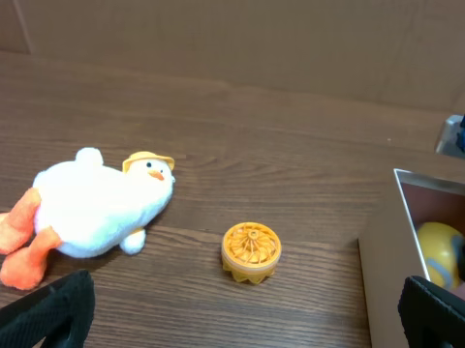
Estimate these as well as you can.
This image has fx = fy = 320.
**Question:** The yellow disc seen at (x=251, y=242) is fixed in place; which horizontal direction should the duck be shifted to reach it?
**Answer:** right

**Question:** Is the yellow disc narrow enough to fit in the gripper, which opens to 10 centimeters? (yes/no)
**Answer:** Yes

